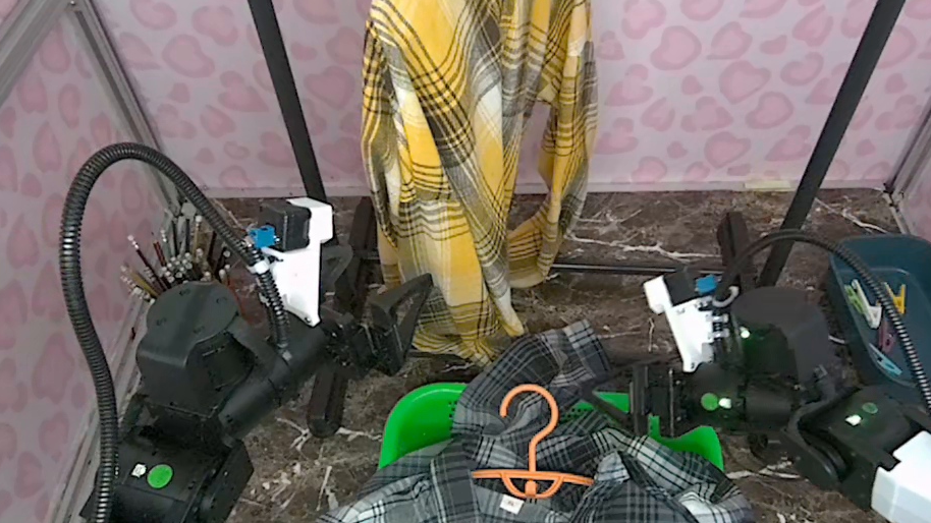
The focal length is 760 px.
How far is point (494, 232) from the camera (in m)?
0.774
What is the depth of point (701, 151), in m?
1.227
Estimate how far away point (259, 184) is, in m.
1.279
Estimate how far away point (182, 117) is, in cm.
116.2
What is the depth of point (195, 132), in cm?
119.4
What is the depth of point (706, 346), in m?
0.704
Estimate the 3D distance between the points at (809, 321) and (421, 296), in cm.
30.6
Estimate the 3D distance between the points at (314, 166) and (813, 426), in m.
0.586
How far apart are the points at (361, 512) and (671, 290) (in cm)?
37.3
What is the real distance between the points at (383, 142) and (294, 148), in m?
0.267
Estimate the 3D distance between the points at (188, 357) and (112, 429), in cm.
6.2
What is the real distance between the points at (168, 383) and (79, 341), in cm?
6.5
